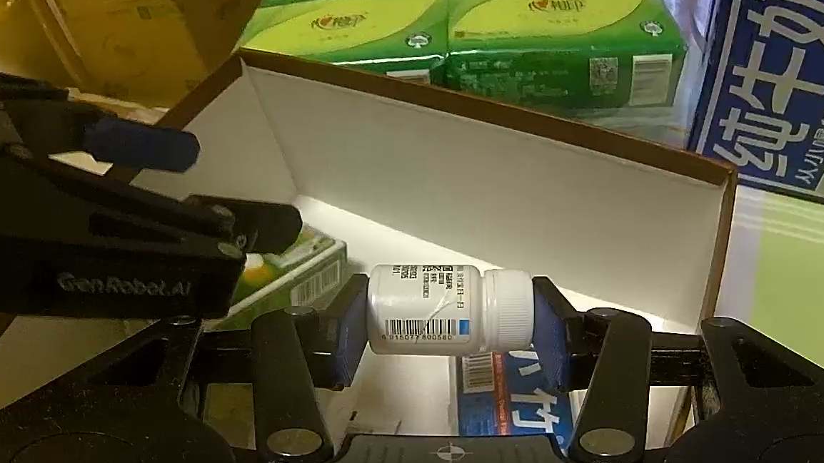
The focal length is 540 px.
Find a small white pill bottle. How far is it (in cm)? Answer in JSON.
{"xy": [421, 309], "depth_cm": 13.0}
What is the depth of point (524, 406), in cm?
20.6
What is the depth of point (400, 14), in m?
0.306
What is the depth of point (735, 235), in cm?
28.9
